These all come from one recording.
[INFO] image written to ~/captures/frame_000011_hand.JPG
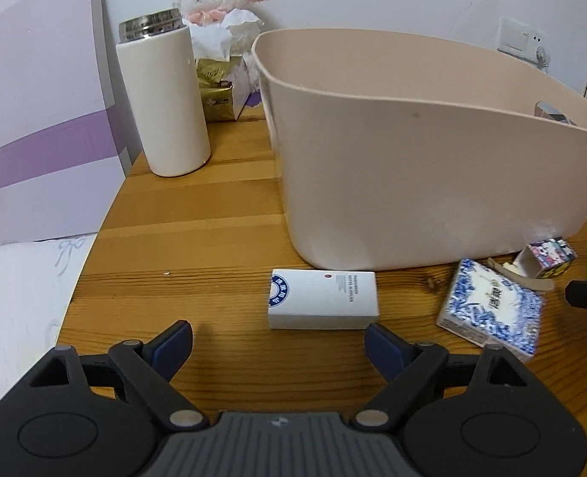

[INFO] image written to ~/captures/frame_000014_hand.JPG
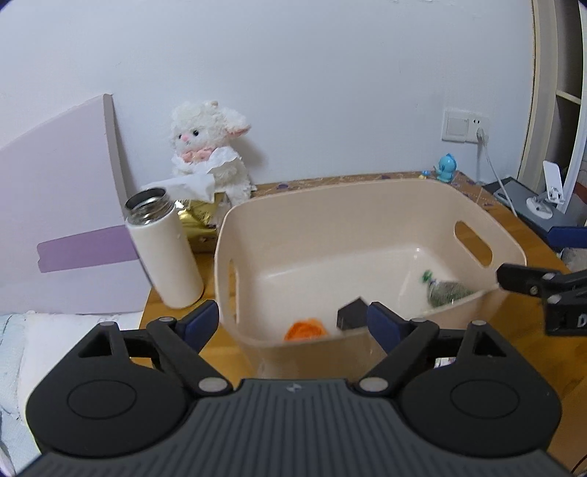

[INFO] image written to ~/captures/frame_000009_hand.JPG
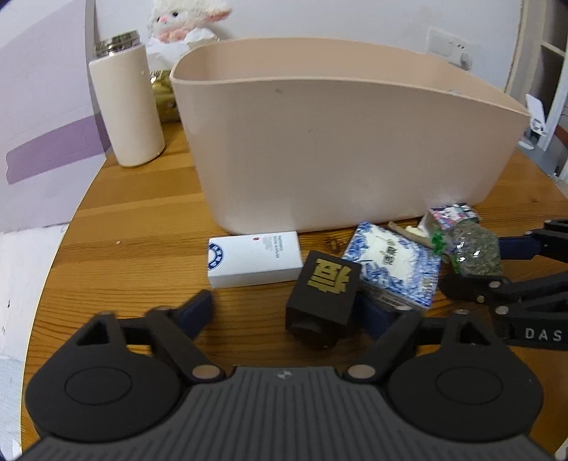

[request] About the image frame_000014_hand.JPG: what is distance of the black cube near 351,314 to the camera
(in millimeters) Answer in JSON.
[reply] {"result_mm": 277}
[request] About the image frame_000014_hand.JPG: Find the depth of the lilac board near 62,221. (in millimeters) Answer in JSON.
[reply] {"result_mm": 486}
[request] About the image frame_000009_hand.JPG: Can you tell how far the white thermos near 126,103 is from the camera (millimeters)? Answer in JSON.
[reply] {"result_mm": 211}
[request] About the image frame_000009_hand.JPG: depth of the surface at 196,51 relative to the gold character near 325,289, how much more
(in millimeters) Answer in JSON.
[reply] {"result_mm": 68}
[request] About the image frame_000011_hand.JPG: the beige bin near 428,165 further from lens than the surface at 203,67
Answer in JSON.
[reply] {"result": false}
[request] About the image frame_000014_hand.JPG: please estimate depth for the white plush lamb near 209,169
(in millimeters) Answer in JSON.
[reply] {"result_mm": 440}
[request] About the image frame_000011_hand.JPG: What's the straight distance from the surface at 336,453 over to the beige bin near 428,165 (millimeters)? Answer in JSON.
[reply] {"result_mm": 116}
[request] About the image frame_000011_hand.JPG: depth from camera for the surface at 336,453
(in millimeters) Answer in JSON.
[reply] {"result_mm": 48}
